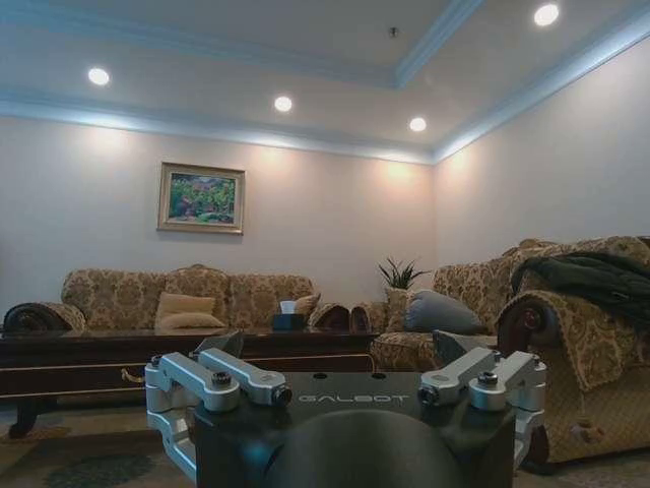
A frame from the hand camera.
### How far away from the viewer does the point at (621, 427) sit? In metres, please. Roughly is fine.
~1.42 m.

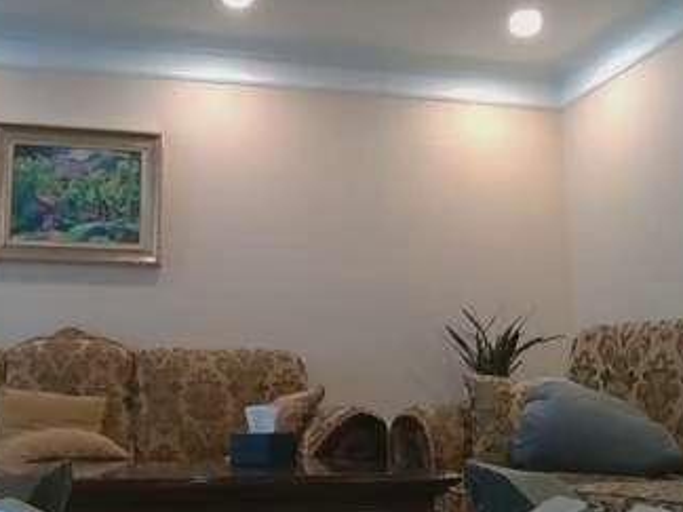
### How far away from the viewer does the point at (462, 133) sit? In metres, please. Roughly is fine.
~4.58 m.

